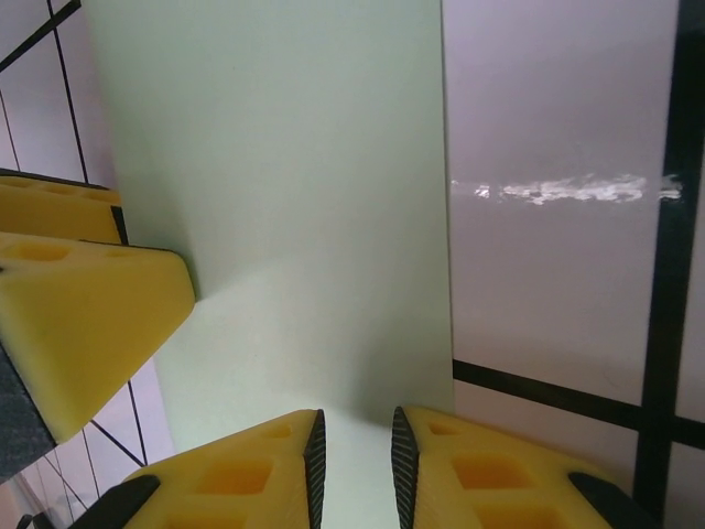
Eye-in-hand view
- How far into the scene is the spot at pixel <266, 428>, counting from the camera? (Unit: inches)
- 3.1 in
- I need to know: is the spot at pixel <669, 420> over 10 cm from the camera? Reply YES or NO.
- NO
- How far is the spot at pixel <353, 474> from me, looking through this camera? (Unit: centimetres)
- 10.8 cm
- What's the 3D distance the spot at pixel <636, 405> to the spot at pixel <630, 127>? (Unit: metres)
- 0.039 m
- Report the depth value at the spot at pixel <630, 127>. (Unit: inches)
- 2.2 in
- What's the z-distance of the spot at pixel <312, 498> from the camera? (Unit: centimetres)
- 8.3 cm
